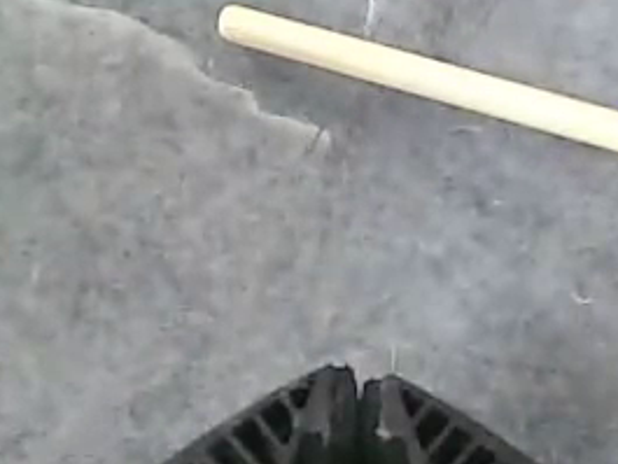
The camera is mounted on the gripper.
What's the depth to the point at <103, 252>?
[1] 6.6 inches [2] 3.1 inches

1

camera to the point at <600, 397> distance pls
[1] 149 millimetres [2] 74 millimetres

1

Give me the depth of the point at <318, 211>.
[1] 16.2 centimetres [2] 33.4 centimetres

1

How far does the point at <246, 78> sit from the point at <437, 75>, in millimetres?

30 millimetres

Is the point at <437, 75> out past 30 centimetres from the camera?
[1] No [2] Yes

1

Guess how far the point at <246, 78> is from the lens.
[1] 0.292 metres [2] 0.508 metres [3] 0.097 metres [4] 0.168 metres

4

